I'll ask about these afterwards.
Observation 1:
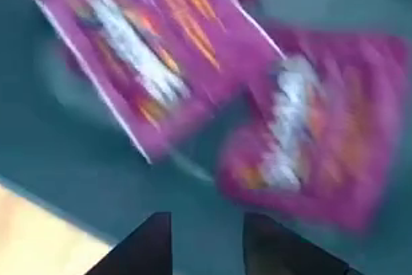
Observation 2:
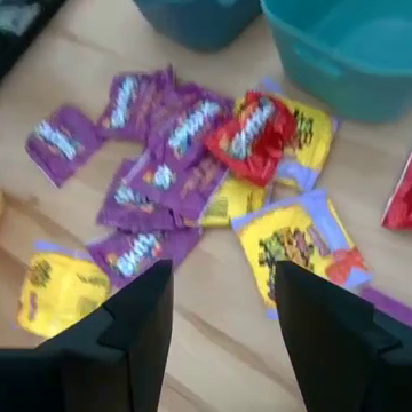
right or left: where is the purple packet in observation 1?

right

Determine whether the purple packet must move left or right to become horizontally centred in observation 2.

right

